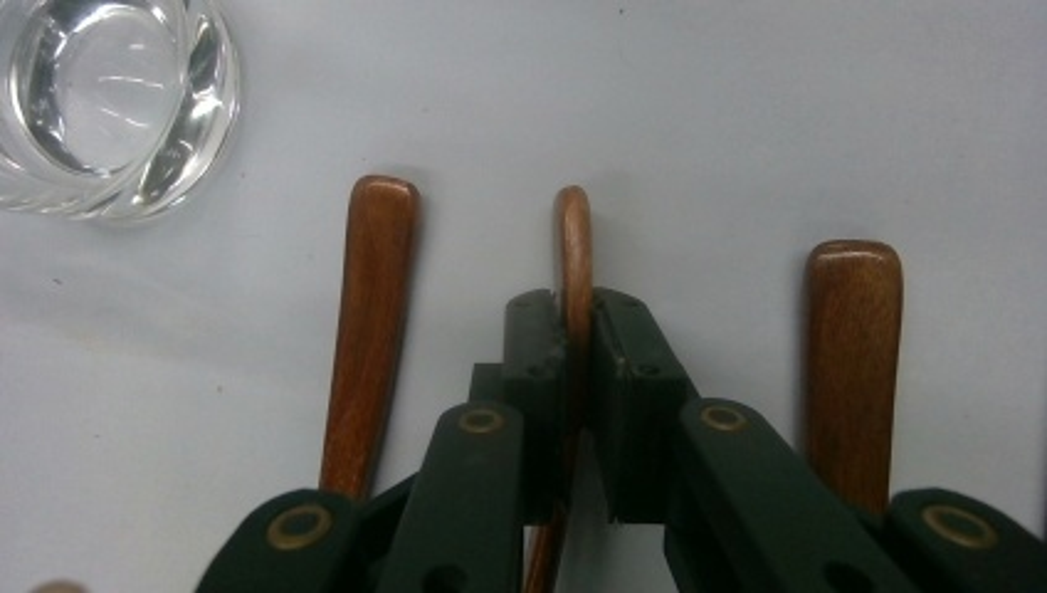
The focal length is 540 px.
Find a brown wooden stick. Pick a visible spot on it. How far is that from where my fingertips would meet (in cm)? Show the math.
Where the fingertips would meet: at (565, 328), depth ≈ 11.2 cm
Brown wooden stick: at (383, 206), depth ≈ 11.3 cm
Forward = object depth - fingertip depth = 11.3 - 11.2 = 0.1 cm
Right of the fingertips ≈ -3.8 cm
Down from the fingertips ≈ -2.6 cm
Distance = √(forward² + right² + down²) = √(0.1² + (-3.8)² + (-2.6)²) = 4.6 cm
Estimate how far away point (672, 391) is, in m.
0.071
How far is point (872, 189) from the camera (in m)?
0.104
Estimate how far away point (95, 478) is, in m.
0.133
